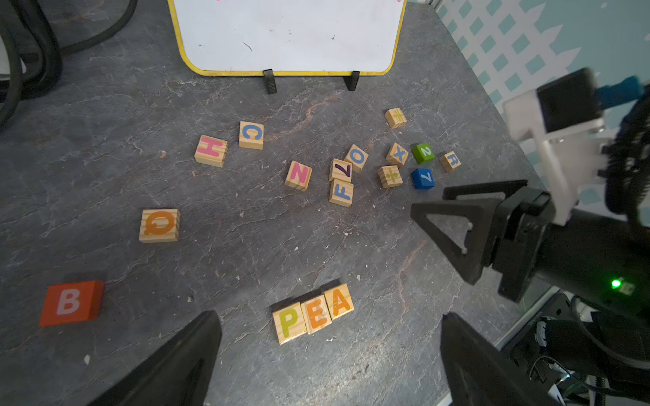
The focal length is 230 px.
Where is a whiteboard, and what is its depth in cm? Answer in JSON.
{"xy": [235, 37], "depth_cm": 29.0}
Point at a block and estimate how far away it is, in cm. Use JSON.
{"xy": [73, 300], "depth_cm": 18.9}
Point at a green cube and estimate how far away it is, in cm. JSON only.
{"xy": [423, 154], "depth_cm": 40.0}
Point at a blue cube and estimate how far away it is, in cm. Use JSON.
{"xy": [423, 176], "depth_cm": 38.1}
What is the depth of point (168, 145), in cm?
27.2
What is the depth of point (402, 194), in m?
0.372
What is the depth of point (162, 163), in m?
0.263
